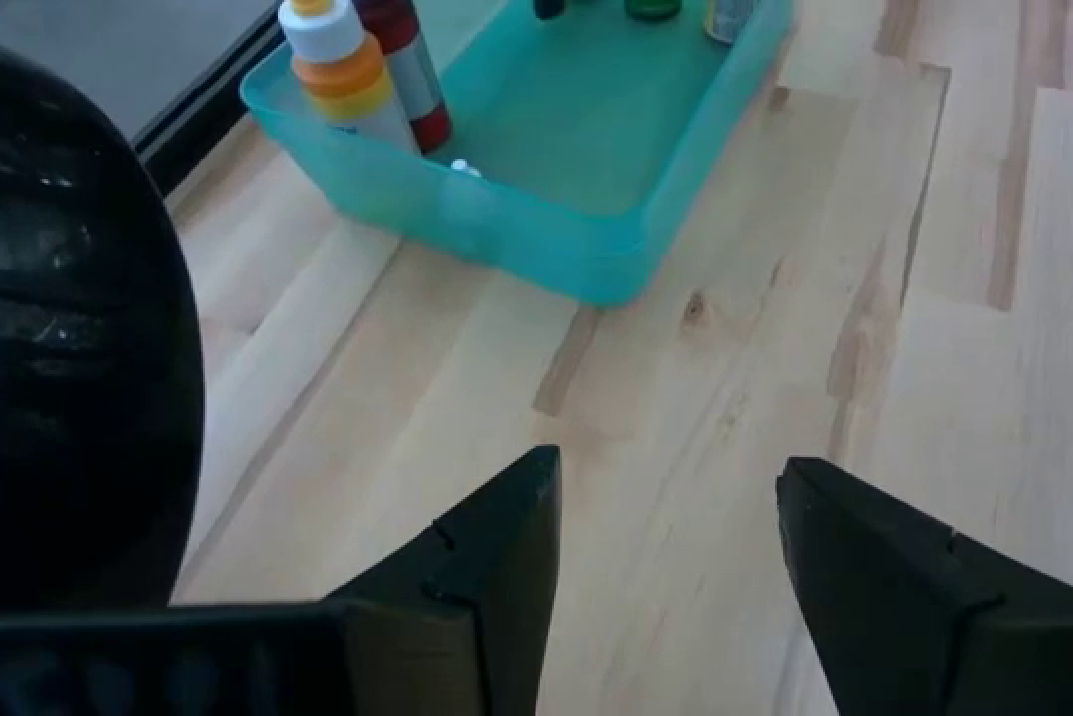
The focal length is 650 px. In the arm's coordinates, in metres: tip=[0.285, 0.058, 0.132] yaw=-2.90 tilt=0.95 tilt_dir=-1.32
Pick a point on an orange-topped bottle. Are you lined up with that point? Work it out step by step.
Orange-topped bottle: at (340, 62)
Spot straight below the gripper: (658, 635)
Error right in the picture ≈ -0.118 m
Error up in the picture ≈ 0.191 m
Picture right, in the arm's axes = (cos(yaw), sin(yaw)) = (cos(-2.90), sin(-2.90)) = (-0.971, -0.239)
Picture up, in the arm's axes = (-sin(yaw), cos(yaw)) = (0.239, -0.971)
Move = error right × picture right + error up × picture up = -0.118 × (-0.971, -0.239) + 0.191 × (0.239, -0.971) = (0.160, -0.157) m
Goal = tip + move = (0.285, 0.058) + (0.160, -0.157) = (0.445, -0.099) m
Distance to move = √(0.160² + (-0.157)²) = 0.224 m
Lined up (within 0.02 m)? 0.224 ≥ 0.02, so no
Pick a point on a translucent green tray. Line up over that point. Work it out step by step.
Translucent green tray: at (597, 98)
Spot straight below the gripper: (658, 635)
Error right in the picture ≈ -0.023 m
Error up in the picture ≈ 0.270 m
Picture right, in the arm's axes = (cos(yaw), sin(yaw)) = (cos(-2.90), sin(-2.90)) = (-0.971, -0.239)
Picture up, in the arm's axes = (-sin(yaw), cos(yaw)) = (0.239, -0.971)
Move = error right × picture right + error up × picture up = -0.023 × (-0.971, -0.239) + 0.270 × (0.239, -0.971) = (0.087, -0.257) m
Goal = tip + move = (0.285, 0.058) + (0.087, -0.257) = (0.372, -0.199) m
Distance to move = √(0.087² + (-0.257)²) = 0.271 m
Lined up before moving (within 0.02 m)? 0.271 ≥ 0.02, so no
